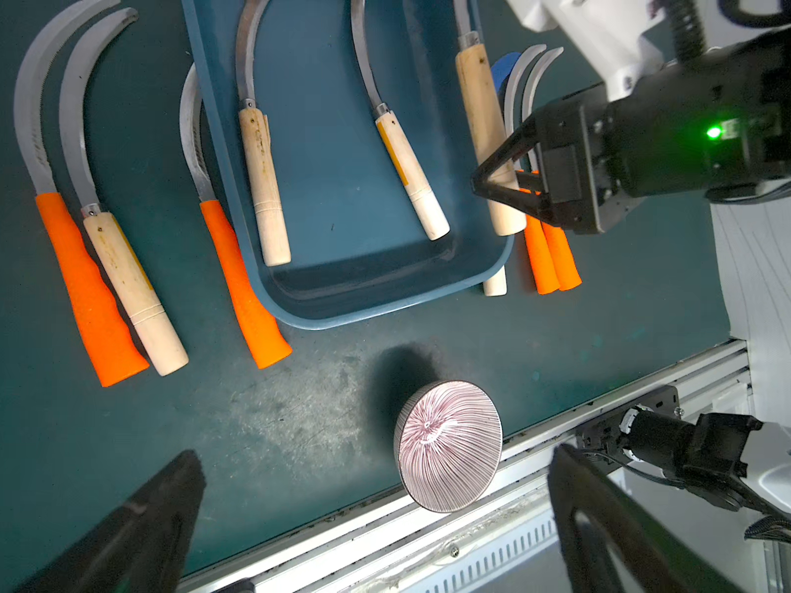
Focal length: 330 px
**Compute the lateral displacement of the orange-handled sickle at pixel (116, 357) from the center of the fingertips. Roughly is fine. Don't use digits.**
Nineteen centimetres left

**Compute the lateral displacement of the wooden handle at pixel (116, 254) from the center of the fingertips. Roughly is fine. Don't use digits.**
Nineteen centimetres left

